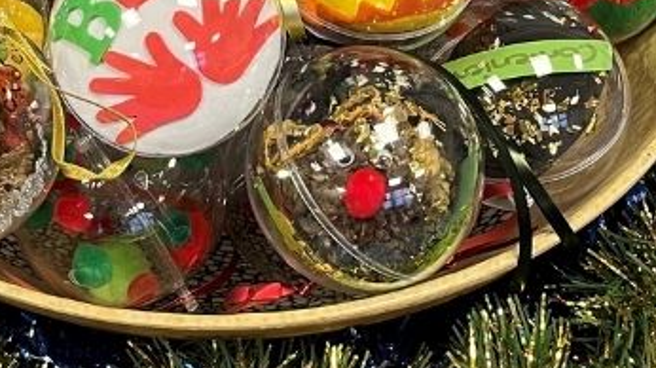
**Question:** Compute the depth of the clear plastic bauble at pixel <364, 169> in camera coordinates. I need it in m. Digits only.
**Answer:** 0.639

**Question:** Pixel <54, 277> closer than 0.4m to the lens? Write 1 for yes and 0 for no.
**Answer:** 0

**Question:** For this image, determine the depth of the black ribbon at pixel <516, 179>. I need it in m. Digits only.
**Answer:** 0.658

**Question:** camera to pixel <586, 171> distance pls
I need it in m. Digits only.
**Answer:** 0.691

